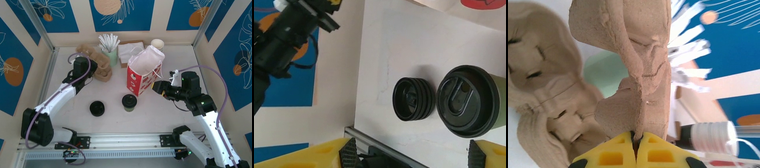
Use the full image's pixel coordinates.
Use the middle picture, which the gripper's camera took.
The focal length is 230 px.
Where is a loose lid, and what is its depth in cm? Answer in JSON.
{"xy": [413, 99], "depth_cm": 47.2}
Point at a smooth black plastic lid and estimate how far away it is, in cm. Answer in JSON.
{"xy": [467, 100], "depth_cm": 26.3}
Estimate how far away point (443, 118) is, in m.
0.290
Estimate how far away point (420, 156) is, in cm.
50.2
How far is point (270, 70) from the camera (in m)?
0.349
